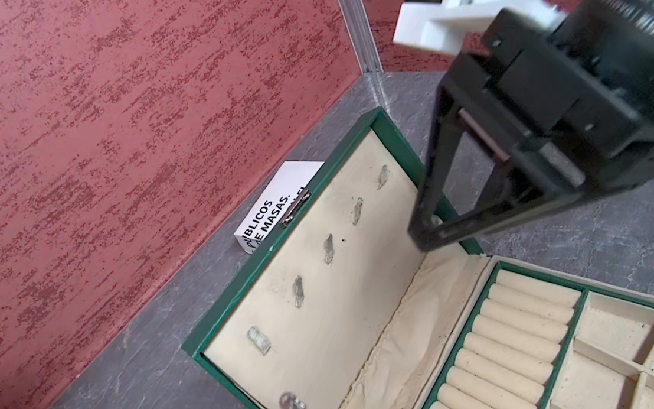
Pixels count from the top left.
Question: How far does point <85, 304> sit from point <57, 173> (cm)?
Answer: 19.5 cm

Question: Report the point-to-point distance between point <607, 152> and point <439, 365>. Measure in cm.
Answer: 23.3 cm

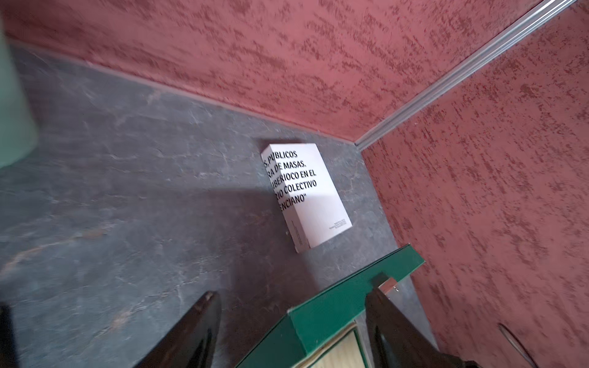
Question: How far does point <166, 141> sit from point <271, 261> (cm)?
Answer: 26.8 cm

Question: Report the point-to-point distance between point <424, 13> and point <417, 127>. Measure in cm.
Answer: 36.4 cm

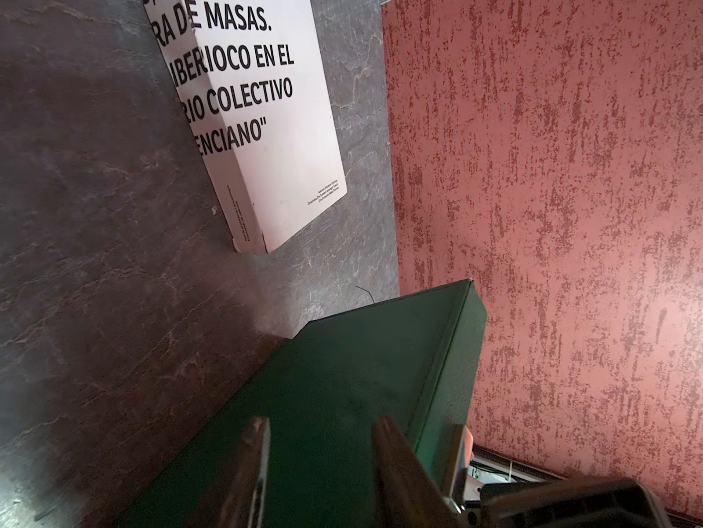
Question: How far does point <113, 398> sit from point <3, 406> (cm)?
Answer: 5.5 cm

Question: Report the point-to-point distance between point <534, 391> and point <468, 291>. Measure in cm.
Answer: 64.0 cm

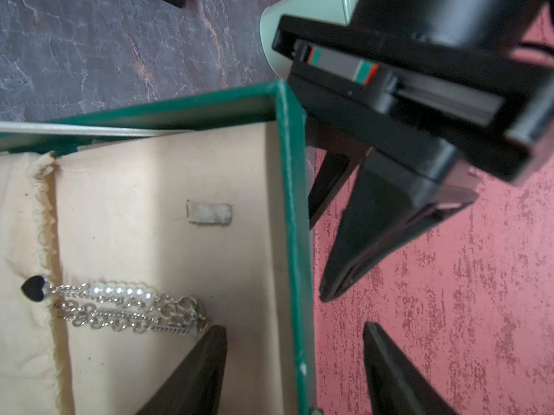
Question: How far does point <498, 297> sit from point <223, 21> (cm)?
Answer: 54.2 cm

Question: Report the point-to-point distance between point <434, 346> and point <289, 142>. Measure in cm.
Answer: 49.1 cm

